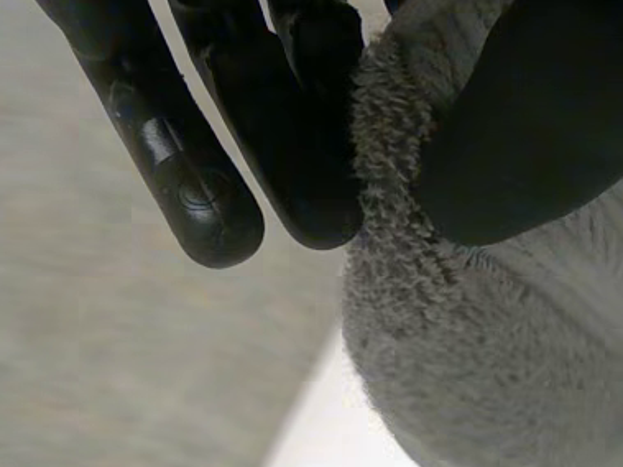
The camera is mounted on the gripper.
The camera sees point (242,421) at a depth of 68.9 centimetres.
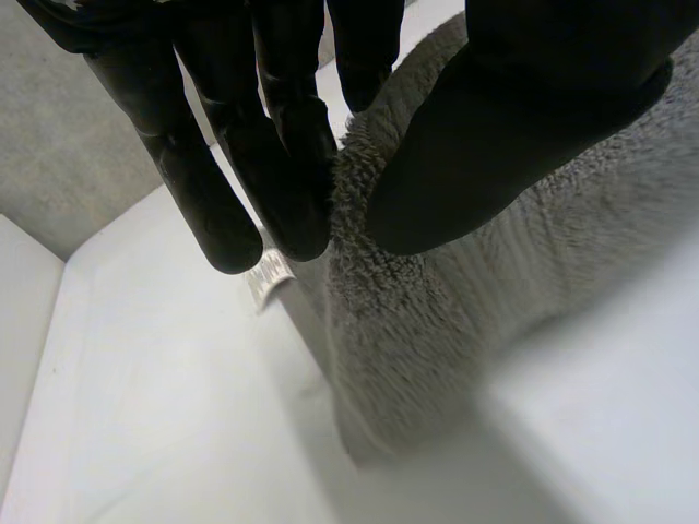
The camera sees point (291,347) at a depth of 30.5 centimetres.
